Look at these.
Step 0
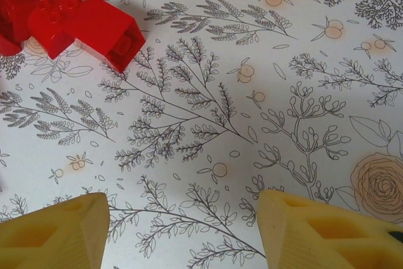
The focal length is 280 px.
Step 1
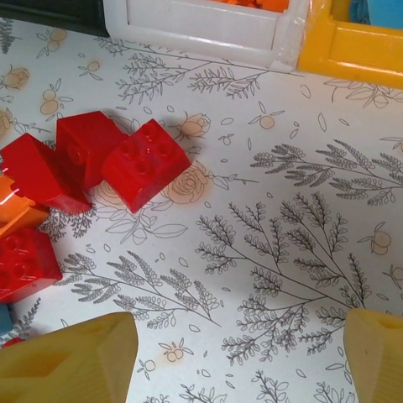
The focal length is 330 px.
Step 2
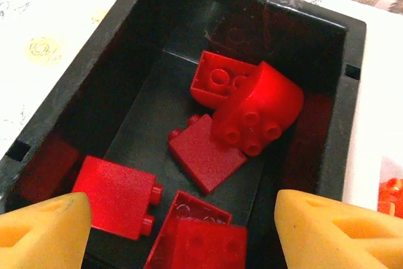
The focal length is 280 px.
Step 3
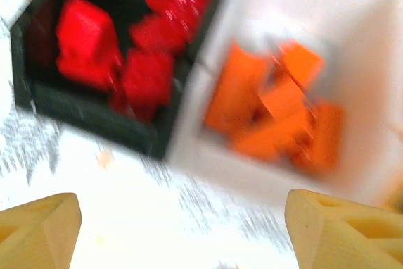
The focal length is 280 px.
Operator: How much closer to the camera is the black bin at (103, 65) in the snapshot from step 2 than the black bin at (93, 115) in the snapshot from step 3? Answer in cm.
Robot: 5.8 centimeters.
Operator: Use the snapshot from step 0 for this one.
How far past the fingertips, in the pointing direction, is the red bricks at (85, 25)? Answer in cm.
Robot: 11.5 centimeters.
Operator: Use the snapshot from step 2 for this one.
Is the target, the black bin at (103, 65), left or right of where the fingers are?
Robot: Left.
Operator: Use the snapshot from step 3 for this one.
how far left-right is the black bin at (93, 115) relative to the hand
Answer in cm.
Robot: Left: 5.8 centimeters.
